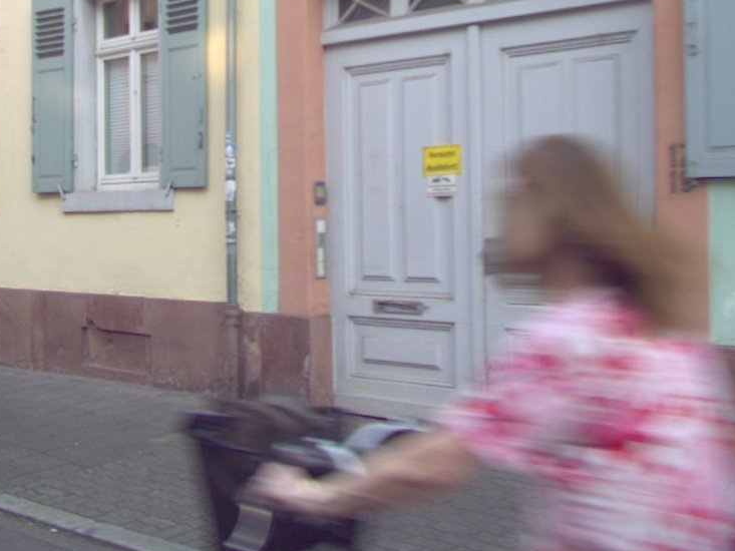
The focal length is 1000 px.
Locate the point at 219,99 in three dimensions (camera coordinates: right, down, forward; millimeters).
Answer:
(-1166, -1329, 7623)

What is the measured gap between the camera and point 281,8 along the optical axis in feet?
23.6

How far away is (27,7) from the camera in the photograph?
354 inches

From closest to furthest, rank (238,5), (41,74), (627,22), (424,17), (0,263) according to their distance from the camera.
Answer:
(627,22)
(424,17)
(238,5)
(41,74)
(0,263)

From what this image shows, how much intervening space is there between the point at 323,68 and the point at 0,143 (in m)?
3.87

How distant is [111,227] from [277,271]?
6.13 feet

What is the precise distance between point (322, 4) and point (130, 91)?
2307mm

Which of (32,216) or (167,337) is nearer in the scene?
(167,337)

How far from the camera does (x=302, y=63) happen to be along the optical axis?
712 cm

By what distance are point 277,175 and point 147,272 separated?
1.57 metres

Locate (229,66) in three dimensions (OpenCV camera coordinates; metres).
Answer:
(-1.07, -1.56, 7.52)

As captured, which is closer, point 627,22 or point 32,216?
point 627,22

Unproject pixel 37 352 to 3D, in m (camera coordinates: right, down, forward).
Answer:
(-3.06, 0.70, 9.04)

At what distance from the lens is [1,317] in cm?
939

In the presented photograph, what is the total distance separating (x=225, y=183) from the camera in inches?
300

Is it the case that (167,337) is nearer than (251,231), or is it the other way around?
(251,231)

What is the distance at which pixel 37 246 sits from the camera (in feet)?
29.6

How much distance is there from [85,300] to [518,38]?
440cm

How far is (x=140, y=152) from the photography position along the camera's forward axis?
848 cm

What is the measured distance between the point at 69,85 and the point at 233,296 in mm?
2719

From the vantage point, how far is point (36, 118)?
8.86m

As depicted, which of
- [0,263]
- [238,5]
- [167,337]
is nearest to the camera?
[238,5]

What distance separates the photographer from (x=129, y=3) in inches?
331
